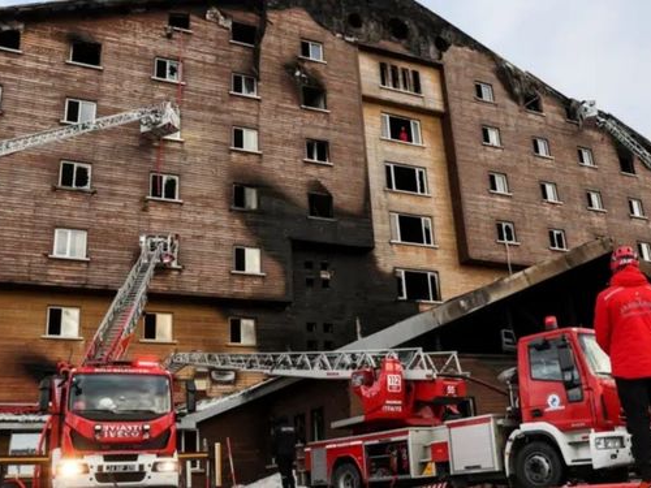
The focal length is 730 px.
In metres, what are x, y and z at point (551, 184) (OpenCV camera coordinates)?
(12.12, -3.21, 38.65)

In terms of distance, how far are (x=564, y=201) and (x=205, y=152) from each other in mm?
19366

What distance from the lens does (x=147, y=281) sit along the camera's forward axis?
26994 millimetres

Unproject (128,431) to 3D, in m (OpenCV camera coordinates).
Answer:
(-3.76, 3.58, 14.00)

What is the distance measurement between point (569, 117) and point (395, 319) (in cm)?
1788

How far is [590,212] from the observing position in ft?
127

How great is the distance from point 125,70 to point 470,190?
16960mm

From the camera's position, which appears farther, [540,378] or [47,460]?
[47,460]

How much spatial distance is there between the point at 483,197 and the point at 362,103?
25.0 ft

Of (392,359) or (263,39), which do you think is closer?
(392,359)

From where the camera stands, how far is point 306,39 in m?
35.4

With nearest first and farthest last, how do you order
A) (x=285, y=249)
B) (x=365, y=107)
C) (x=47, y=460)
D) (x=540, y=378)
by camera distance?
(x=540, y=378) < (x=47, y=460) < (x=285, y=249) < (x=365, y=107)

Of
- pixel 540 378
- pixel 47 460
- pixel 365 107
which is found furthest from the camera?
pixel 365 107

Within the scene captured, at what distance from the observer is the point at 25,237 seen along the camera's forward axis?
2702 cm

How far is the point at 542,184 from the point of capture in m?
38.4

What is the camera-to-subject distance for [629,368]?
271 inches

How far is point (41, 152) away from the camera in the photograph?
28.4 metres

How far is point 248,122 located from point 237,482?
15135 mm

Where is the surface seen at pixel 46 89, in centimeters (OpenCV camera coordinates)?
(-1117, -620, 2945)

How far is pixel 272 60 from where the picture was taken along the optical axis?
34060mm

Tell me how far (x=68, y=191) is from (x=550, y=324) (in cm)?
2152

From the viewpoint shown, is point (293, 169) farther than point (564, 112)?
No

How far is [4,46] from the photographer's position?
97.5ft
